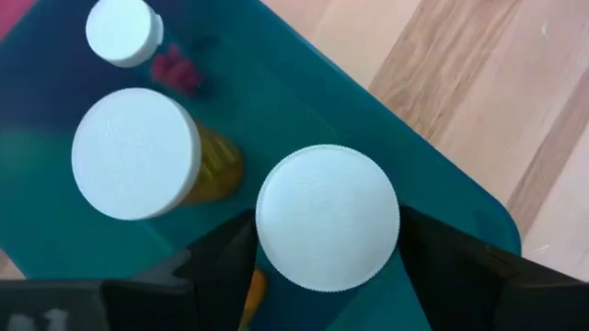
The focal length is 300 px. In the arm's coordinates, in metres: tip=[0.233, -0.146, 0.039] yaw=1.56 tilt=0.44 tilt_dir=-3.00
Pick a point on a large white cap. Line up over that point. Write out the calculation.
Large white cap: at (328, 216)
Going straight down, the gripper lands at: (324, 220)
Gap right in the picture ≈ 0.001 m
Gap up in the picture ≈ 0.004 m
Picture right, in the arm's axes = (cos(yaw), sin(yaw)) = (cos(1.56), sin(1.56)) = (0.011, 1.000)
Picture up, in the arm's axes = (-sin(yaw), cos(yaw)) = (-1.000, 0.011)
Move = gap right · picture right + gap up · picture up = 0.001 · (0.011, 1.000) + 0.004 · (-1.000, 0.011) = (-0.004, 0.001) m
Target = tip + move = (0.233, -0.146) + (-0.004, 0.001) = (0.229, -0.145) m
Distance to move = √((-0.004)² + 0.001²) = 0.004 m
Lined up already (within 0.02 m)? 0.004 < 0.02, so yes
